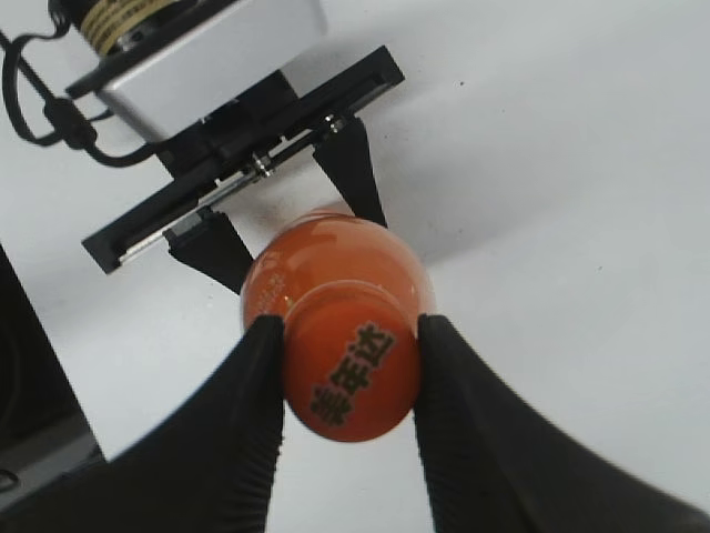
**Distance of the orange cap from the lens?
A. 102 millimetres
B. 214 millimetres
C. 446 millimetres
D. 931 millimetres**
A.

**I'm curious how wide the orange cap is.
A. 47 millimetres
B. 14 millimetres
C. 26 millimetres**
C.

